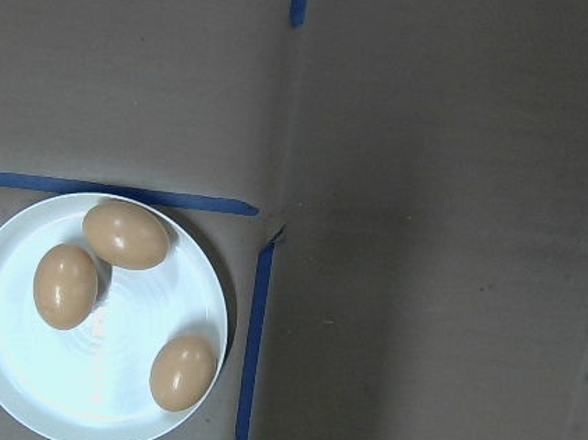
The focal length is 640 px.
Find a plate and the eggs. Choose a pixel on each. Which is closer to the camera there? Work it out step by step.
Plate: pixel (89, 373), depth ≈ 47.1 cm
Eggs: pixel (124, 233), depth ≈ 41.2 cm
Comparison: 41.2 < 47.1
Answer: eggs
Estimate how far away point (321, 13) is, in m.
0.414
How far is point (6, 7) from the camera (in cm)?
42.0
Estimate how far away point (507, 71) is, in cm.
41.7
